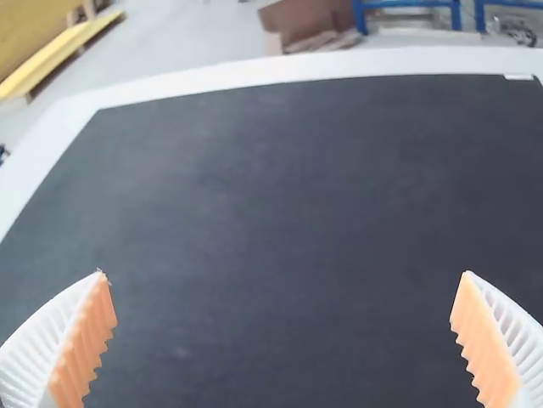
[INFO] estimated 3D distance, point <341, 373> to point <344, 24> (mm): 3178
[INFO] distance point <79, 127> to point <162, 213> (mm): 501
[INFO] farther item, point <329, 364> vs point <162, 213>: point <162, 213>
